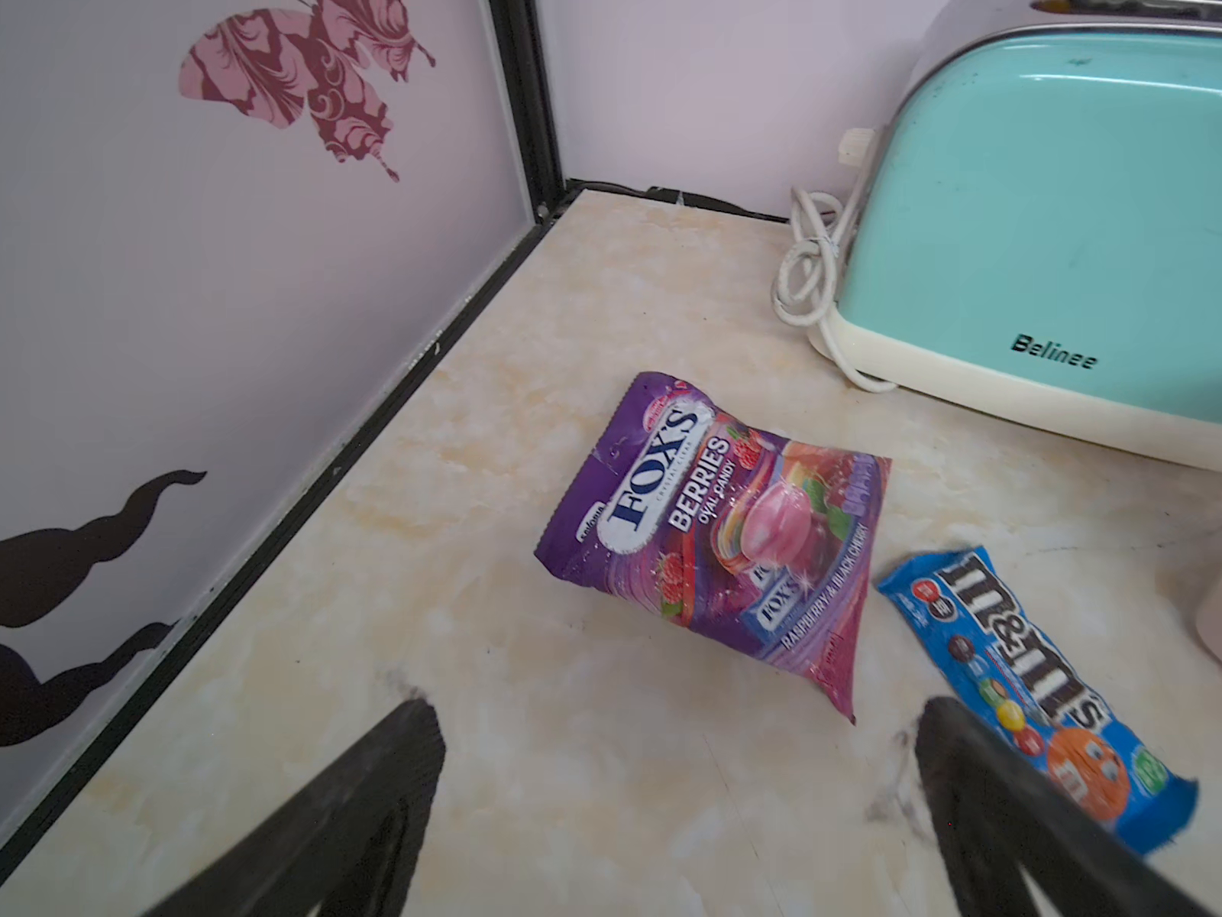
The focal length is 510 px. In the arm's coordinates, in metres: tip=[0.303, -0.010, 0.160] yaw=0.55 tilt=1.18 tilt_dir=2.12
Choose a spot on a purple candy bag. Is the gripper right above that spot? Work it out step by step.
Purple candy bag: pixel (709, 540)
Going straight down, the gripper lands at: (672, 828)
Error right in the picture ≈ 0.020 m
Error up in the picture ≈ 0.105 m
Picture right, in the arm's axes = (cos(yaw), sin(yaw)) = (cos(0.55), sin(0.55)) = (0.853, 0.523)
Picture up, in the arm's axes = (-sin(yaw), cos(yaw)) = (-0.523, 0.853)
Move = error right × picture right + error up × picture up = 0.020 × (0.853, 0.523) + 0.105 × (-0.523, 0.853) = (-0.038, 0.100) m
Goal = tip + move = (0.303, -0.010) + (-0.038, 0.100) = (0.265, 0.090) m
Distance to move = √((-0.038)² + 0.100²) = 0.107 m
Lined up (within 0.02 m)? 0.107 ≥ 0.02, so no
